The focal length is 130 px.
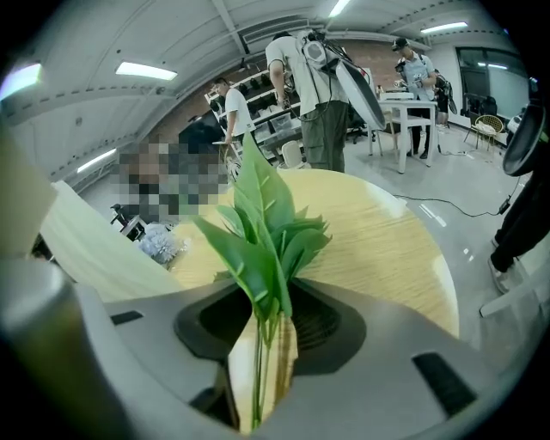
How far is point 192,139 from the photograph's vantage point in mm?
2684

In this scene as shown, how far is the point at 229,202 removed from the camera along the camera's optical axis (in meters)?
0.372

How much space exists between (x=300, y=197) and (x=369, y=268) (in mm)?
163

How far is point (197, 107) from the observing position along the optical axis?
235.5cm

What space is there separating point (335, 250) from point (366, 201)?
3.71 inches

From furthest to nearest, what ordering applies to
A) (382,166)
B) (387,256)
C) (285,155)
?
1. (382,166)
2. (285,155)
3. (387,256)

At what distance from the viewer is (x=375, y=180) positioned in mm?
1197

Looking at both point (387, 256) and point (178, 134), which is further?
point (178, 134)

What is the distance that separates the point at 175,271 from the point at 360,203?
0.352 metres

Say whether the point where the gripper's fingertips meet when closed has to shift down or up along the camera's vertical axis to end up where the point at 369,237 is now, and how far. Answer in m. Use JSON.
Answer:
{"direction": "up", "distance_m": 0.029}

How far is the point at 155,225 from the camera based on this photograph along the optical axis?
0.229 meters

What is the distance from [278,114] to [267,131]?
1.331 feet

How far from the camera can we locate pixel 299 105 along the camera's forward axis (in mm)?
2140

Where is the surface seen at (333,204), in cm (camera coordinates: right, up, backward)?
(9.4, 2.0, -19.1)

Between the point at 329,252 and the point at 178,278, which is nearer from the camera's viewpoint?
the point at 329,252

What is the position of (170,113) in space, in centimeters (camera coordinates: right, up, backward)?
(-275.0, 274.7, -235.7)

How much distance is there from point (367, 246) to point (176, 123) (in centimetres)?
438.7

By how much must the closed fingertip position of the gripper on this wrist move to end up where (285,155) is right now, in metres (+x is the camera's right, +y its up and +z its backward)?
(0.116, 0.610, -1.002)

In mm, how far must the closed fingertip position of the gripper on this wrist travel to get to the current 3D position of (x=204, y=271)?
138

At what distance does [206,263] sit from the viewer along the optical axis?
7.78 inches

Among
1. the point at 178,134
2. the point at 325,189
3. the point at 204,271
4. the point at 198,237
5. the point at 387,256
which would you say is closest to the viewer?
the point at 387,256

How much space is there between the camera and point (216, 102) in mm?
2007

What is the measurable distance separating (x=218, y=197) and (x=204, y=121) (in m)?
3.274

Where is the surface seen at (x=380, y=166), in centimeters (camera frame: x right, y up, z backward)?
(135.5, 64.1, -131.9)

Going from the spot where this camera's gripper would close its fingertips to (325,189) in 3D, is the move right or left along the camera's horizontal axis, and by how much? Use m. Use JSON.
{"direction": "right", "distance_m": 0.100}

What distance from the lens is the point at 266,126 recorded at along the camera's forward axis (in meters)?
2.397

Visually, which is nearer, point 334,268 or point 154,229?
point 334,268
